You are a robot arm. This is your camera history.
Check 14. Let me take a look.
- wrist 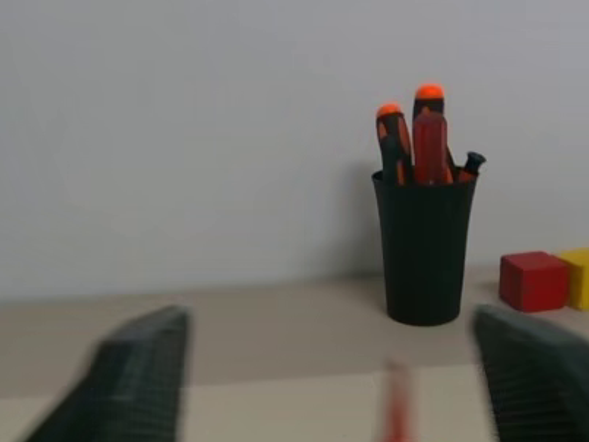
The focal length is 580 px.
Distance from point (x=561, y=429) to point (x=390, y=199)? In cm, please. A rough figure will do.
about 41 cm
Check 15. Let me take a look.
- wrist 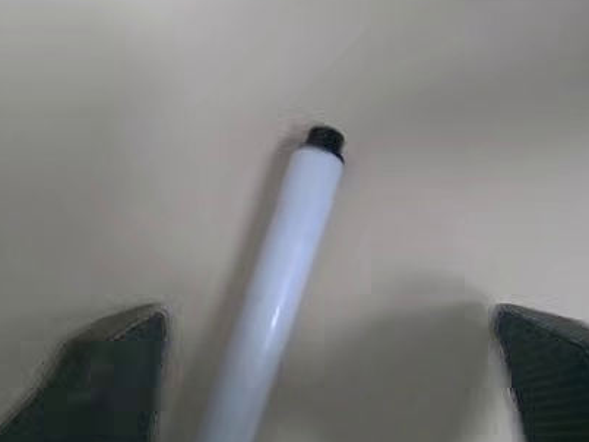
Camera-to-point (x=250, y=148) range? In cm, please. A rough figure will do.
about 11 cm
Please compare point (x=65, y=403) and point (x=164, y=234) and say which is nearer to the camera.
point (x=65, y=403)
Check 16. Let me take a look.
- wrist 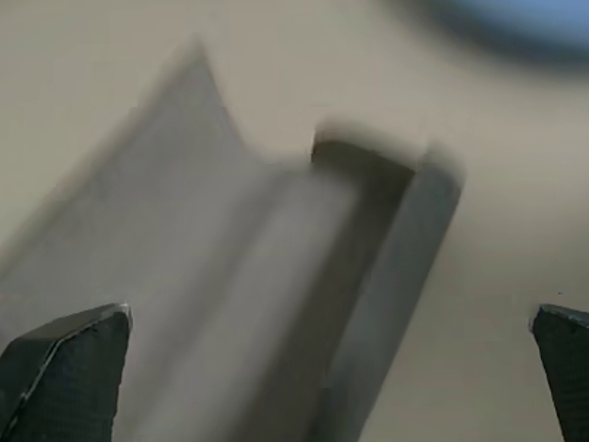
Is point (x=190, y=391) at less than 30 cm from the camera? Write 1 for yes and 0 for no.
1
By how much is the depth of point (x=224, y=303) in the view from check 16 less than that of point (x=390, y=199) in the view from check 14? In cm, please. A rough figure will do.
27 cm
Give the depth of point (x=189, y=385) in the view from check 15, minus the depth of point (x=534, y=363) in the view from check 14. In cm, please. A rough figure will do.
2 cm
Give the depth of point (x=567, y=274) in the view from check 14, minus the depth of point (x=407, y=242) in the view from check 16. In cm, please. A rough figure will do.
32 cm
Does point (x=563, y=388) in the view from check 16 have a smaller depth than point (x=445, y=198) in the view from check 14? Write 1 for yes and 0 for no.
1
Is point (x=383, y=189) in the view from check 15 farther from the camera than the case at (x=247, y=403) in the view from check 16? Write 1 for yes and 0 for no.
0
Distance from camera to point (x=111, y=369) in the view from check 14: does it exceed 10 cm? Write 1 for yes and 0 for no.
0
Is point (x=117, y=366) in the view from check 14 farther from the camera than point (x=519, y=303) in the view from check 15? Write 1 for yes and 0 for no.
0
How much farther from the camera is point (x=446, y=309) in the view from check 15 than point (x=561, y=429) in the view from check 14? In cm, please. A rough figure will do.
4 cm
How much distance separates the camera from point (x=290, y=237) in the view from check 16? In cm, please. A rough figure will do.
about 22 cm
